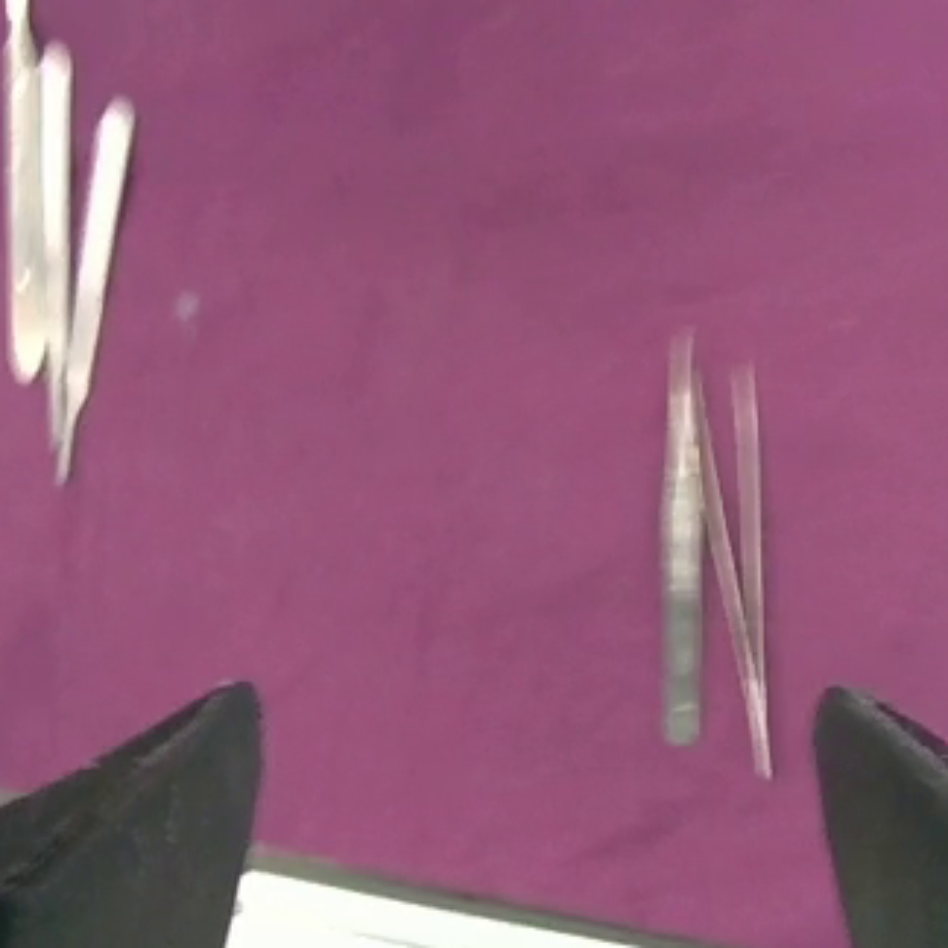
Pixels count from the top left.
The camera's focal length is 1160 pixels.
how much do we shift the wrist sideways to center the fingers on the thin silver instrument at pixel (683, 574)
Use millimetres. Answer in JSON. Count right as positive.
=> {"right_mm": 44}
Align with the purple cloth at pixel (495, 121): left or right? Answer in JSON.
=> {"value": "left"}
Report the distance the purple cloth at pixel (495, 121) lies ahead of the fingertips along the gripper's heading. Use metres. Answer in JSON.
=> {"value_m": 0.243}
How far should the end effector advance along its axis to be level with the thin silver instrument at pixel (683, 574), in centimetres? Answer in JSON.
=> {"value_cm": 15.2}
